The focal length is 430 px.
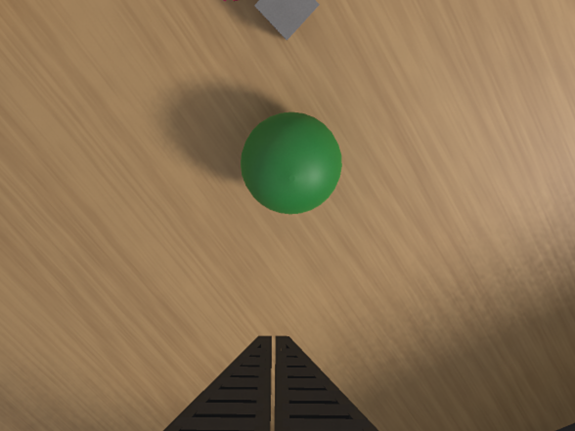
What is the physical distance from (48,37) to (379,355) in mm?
367

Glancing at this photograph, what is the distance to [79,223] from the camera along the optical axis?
1.139ft

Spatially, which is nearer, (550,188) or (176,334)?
(550,188)

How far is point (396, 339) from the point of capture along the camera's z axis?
391 millimetres

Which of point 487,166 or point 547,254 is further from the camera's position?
point 547,254

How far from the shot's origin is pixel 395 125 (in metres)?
0.32

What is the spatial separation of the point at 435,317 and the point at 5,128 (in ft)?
1.24

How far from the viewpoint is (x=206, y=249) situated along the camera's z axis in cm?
35.7

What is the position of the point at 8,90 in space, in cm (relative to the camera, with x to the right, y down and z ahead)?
(-20.1, -9.0, 30.9)

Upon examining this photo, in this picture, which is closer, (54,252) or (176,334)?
(54,252)

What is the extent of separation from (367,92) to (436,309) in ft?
0.65

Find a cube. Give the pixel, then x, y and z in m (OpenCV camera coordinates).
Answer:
[287, 8], at (0.000, -0.126, 0.267)

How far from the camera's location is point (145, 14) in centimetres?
29.2

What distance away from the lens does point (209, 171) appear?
1.091 feet

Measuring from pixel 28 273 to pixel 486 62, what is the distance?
0.39 m

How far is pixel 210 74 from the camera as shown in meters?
0.31

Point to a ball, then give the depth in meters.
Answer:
[290, 162], 0.262 meters

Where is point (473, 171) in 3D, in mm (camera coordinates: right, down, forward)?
(142, -33, 335)

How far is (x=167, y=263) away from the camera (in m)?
0.36
